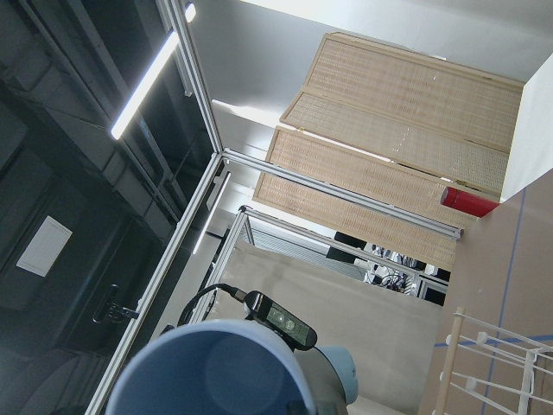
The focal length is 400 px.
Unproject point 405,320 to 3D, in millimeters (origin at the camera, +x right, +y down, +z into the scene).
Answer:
(596, 528, 1843)

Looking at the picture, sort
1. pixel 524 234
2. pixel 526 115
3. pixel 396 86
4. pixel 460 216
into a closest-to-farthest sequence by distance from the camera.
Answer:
pixel 524 234, pixel 526 115, pixel 460 216, pixel 396 86

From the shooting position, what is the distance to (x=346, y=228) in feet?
6.272

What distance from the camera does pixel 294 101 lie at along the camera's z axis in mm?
2146

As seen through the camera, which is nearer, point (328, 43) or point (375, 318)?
point (375, 318)

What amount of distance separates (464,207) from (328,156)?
0.766 m

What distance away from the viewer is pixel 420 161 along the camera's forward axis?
193.2 cm

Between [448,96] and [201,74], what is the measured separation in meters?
1.597

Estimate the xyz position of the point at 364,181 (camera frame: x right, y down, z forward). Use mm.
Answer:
(410, -113, 1871)

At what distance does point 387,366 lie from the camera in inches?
70.45

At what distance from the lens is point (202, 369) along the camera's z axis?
0.244 meters

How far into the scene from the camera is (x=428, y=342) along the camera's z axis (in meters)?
1.809

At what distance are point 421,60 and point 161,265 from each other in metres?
1.859

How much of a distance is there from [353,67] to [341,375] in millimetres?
2084

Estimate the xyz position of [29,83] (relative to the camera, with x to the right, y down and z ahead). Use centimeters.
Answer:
(-162.3, -80.6, 261.1)

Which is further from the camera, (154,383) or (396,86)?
(396,86)

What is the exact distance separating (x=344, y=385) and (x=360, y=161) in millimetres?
1511

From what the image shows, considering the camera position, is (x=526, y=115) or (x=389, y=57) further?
(x=389, y=57)

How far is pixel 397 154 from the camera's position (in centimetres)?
195.1

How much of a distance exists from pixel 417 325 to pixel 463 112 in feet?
3.806

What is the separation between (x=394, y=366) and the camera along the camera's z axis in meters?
1.789

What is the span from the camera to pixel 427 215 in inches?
71.30

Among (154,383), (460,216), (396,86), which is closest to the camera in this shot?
(154,383)
